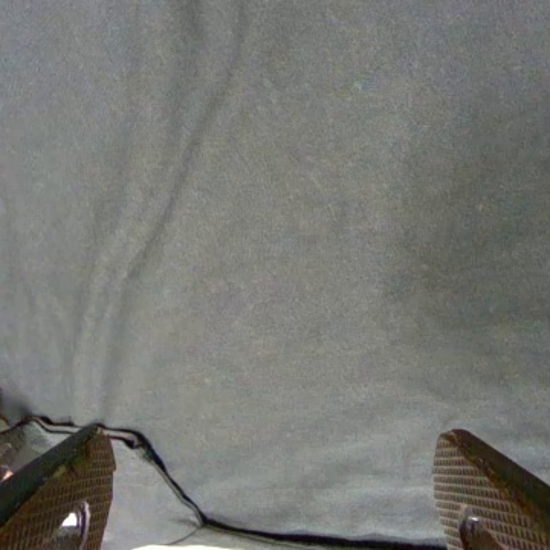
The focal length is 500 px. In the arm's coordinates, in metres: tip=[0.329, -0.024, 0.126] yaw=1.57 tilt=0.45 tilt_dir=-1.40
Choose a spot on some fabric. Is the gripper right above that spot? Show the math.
Fabric: pixel (295, 234)
Spot straight below the gripper: (417, 214)
Offset right in the picture ~ -0.054 m
Offset up in the picture ~ -0.020 m
Picture right, in the arm's axes = (cos(yaw), sin(yaw)) = (cos(1.57), sin(1.57)) = (0.001, 1.000)
Picture up, in the arm's axes = (-sin(yaw), cos(yaw)) = (-1.000, 0.001)
Move = offset right * picture right + offset up * picture up = -0.054 * (0.001, 1.000) + (-0.020) * (-1.000, 0.001) = (0.020, -0.054) m
New position = tip + move = (0.329, -0.024) + (0.020, -0.054) = (0.349, -0.078) m
Length of the move = sqrt(0.020**2 + (-0.054)**2) = 0.058 m
Lined up (within 0.02 m)? 0.058 >= 0.02, so no
